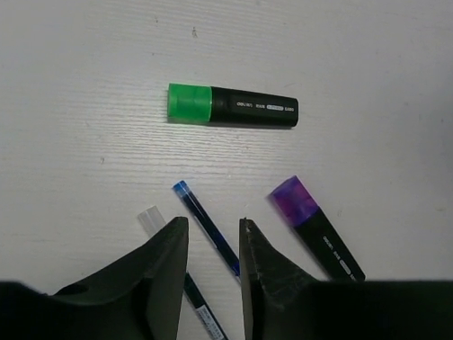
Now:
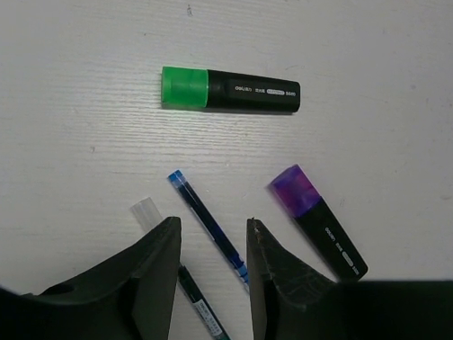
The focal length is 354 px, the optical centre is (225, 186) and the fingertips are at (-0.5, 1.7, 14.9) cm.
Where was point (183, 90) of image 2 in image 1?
[188, 105]
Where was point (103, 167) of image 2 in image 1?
[112, 177]
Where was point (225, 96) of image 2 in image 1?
[228, 111]
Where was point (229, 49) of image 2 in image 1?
[231, 68]
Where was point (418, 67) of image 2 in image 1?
[410, 85]
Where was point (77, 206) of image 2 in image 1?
[87, 214]
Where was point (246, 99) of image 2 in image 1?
[247, 114]
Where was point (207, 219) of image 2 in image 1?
[210, 228]
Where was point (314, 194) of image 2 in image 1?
[312, 204]
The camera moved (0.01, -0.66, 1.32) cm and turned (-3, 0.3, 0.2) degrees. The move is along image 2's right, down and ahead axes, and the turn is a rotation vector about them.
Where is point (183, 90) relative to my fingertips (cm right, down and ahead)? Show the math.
Match in image 1: (188, 105)
Lens distortion: small
Without the rotation = (188, 105) rotated by (3, -0.3, -0.2) degrees = (185, 85)
Parallax in y = 85 - 90 = -5 px, too small to triangulate
Depth ≈ 24.8 cm
Right of the camera = (x - centre x) × depth / focal length = (183 - 225) × 24.8 / 354 = -2.9 cm
Down from the camera = (y - centre y) × depth / focal length = (90 - 186) × 24.8 / 354 = -6.7 cm
From the fingertips = (right, down, depth) - fingertips = (-2.9, -6.7, 24.8) - (-0.5, 1.7, 14.9) = (-2.4, -8.4, 9.9) cm
Between the fingers? no
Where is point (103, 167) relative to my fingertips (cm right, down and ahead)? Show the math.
Match in image 1: (112, 177)
Lens distortion: small
Without the rotation = (112, 177) rotated by (3, -0.3, -0.2) degrees = (110, 159)
Parallax in y = 159 - 167 = -8 px, too small to triangulate
Depth ≈ 25.0 cm
Right of the camera = (x - centre x) × depth / focal length = (103 - 225) × 25.0 / 354 = -8.6 cm
Down from the camera = (y - centre y) × depth / focal length = (167 - 186) × 25.0 / 354 = -1.3 cm
From the fingertips = (right, down, depth) - fingertips = (-8.6, -1.3, 25.0) - (-0.5, 1.7, 14.9) = (-8.1, -3.0, 10.1) cm
Between the fingers? no
